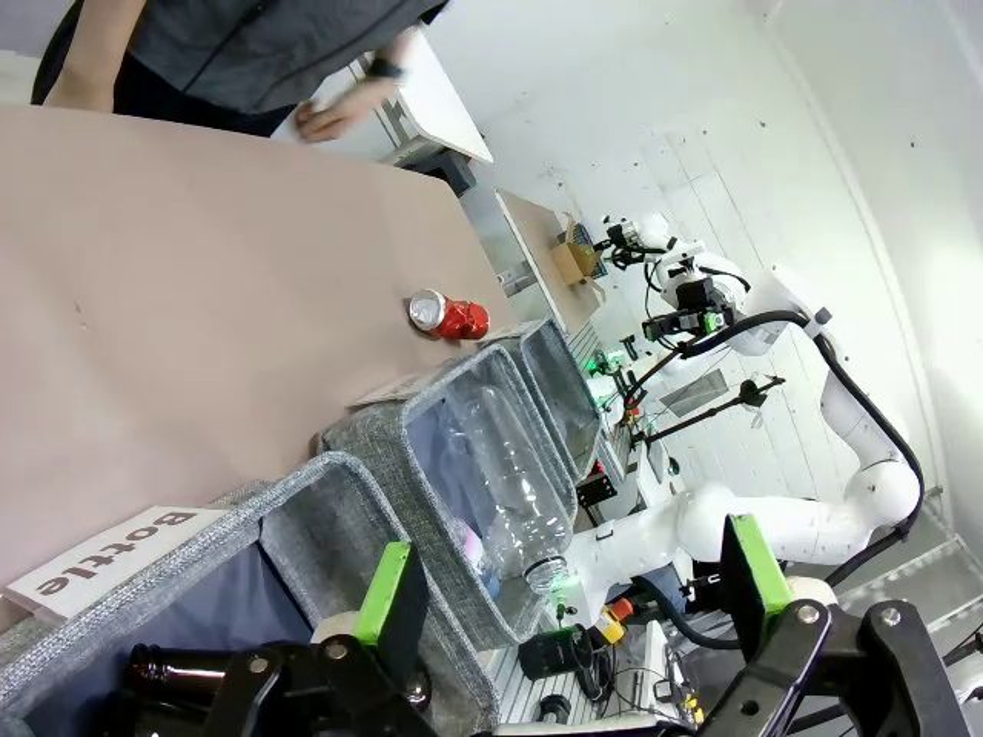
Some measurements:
Q1. How broad is the red can? (Unit: cm) Digits only.
A1. 5

Q2. From where this photo was taken, how far away is the red can? (Unit: cm) Digits only.
A2. 66

Q3. distance from camera to the rectangular grey woven-fabric basket at (x=329, y=521)? (Unit: cm) Digits only.
A3. 34

